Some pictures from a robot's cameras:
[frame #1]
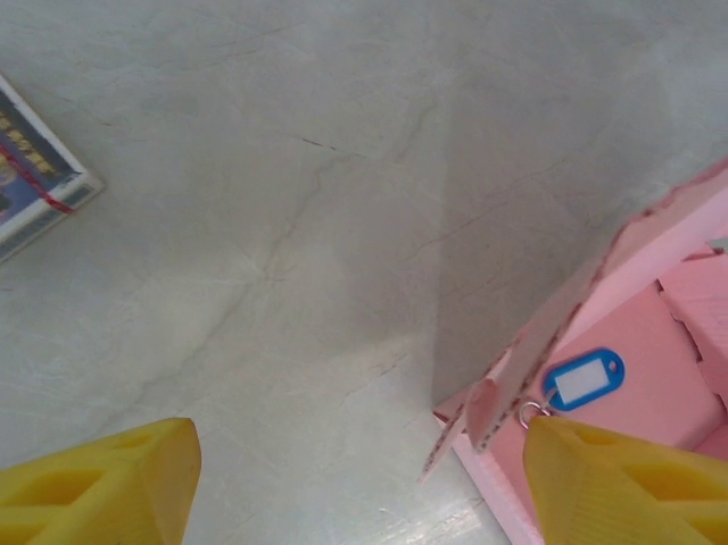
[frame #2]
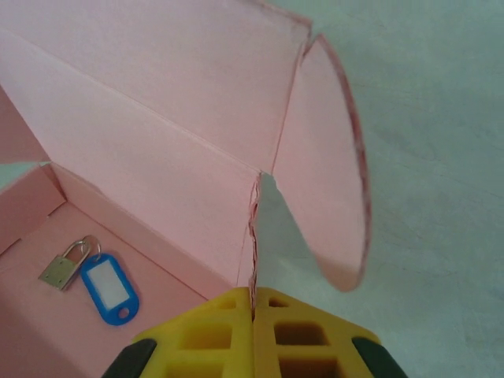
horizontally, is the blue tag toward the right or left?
Left

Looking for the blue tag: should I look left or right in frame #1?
Right

